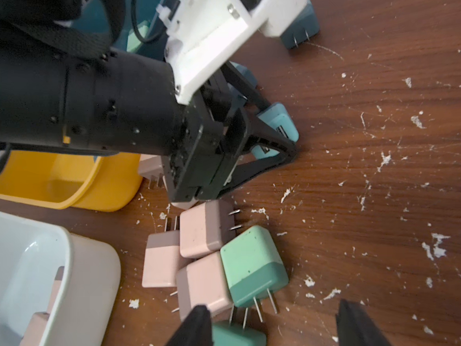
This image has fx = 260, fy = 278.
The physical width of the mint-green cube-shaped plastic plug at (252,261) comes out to 4.6cm.
